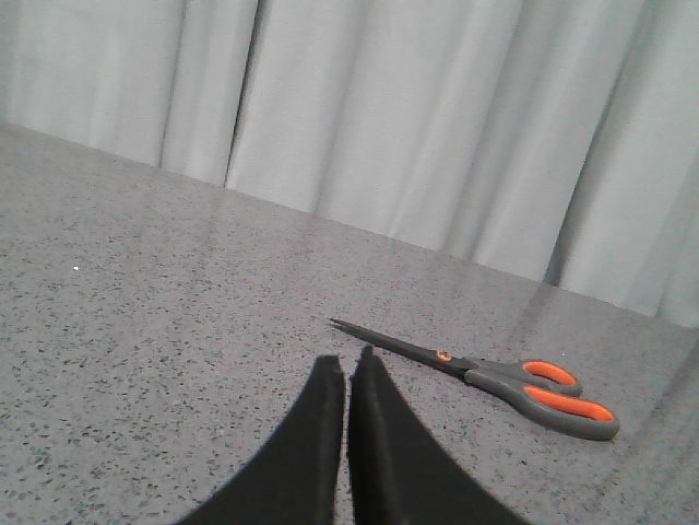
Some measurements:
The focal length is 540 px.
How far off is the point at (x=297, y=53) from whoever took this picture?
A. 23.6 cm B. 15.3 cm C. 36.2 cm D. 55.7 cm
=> D
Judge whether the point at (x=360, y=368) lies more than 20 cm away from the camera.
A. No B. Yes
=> A
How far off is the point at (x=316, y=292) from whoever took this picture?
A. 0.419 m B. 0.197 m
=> A
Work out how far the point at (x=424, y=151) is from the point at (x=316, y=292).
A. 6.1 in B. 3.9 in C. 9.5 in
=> C
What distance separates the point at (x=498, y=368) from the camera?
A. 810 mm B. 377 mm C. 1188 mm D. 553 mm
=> B
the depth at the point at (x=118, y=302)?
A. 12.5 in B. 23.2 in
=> A
